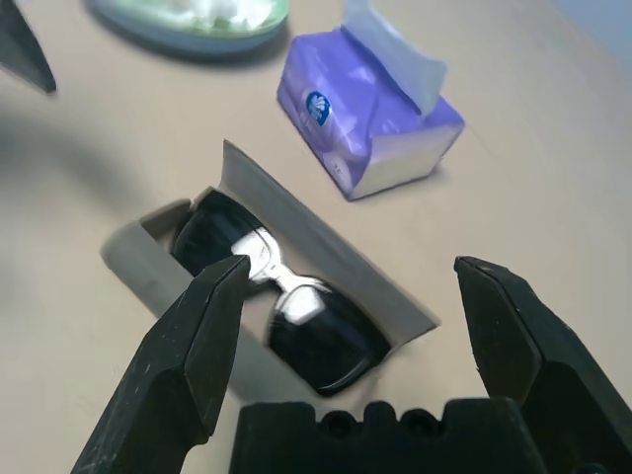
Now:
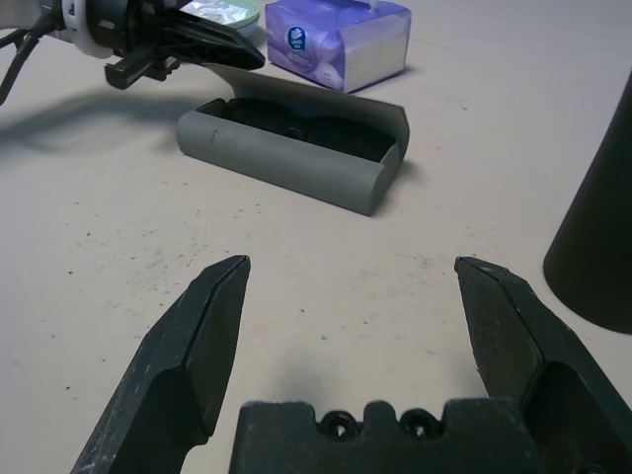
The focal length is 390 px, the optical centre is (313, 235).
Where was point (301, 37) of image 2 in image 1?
[323, 110]
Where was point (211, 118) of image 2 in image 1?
[156, 254]
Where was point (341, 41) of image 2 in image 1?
[368, 151]
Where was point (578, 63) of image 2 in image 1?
[606, 218]
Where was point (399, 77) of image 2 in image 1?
[422, 182]
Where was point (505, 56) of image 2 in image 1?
[539, 179]
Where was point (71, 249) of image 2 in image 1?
out of view
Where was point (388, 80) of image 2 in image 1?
[408, 185]
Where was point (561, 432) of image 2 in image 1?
on the gripper
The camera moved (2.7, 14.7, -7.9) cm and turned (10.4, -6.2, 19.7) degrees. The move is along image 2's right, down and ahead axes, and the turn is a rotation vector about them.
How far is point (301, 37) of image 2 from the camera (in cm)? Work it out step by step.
In image 1: (323, 110)
Lens distortion: small
With the camera's turn undone = (323, 110) rotated by (-10.4, 6.2, -19.7) degrees = (334, 180)
Shift in y = 180 - 37 = 143 px
Pixels from centre = 180 - 235 = -55 px
Depth = (focal length * move down - pixels from centre * move ahead) / shift = (390 * 14.7 - (-55) * (-7.9)) / 143 = (5733 - 434.5) / 143 = 5298.5 / 143 = 37.1 cm
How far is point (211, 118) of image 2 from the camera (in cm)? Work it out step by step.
In image 1: (156, 254)
Lens distortion: small
With the camera's turn undone = (156, 254) rotated by (-10.4, 6.2, -19.7) degrees = (225, 369)
Shift in y = 369 - 118 = 251 px
Pixels from centre = 369 - 235 = 134 px
Depth = (focal length * move down - pixels from centre * move ahead) / shift = (390 * 14.7 - 134 * (-7.9)) / 251 = (5733 - (-1058.6)) / 251 = 6791.6 / 251 = 27.1 cm
